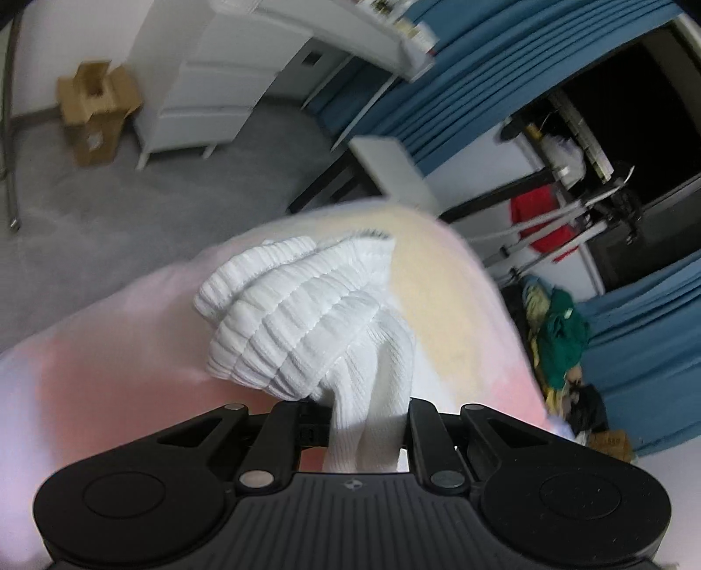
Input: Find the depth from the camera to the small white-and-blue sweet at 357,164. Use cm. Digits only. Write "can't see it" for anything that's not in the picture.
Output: can't see it
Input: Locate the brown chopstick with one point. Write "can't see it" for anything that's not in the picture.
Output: can't see it
